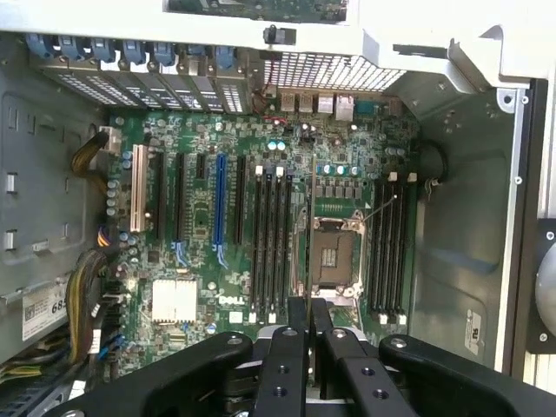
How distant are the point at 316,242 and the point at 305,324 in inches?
9.49

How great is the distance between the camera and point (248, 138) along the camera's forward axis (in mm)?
353

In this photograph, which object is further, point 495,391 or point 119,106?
point 119,106

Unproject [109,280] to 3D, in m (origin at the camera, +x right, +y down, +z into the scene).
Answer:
(-0.174, 0.070, 0.353)

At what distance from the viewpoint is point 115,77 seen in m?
0.256

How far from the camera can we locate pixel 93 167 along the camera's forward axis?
1.055ft

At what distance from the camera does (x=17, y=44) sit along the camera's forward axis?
0.733 feet

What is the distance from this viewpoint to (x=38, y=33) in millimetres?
196

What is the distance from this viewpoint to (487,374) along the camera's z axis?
8.4 centimetres

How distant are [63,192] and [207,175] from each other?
0.128 metres

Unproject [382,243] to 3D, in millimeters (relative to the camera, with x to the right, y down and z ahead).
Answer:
(112, 33, 364)

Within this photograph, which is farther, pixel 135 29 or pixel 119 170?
pixel 119 170

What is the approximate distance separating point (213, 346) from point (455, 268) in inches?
10.07

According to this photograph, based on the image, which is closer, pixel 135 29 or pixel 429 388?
pixel 429 388

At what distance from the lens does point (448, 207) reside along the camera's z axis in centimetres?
30.7

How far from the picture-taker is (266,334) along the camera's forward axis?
0.378 ft

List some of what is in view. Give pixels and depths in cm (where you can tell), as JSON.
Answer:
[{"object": "ram", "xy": [308, 234]}, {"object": "CPU socket", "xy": [336, 258], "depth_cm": 36.2}]

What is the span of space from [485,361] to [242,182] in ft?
0.832
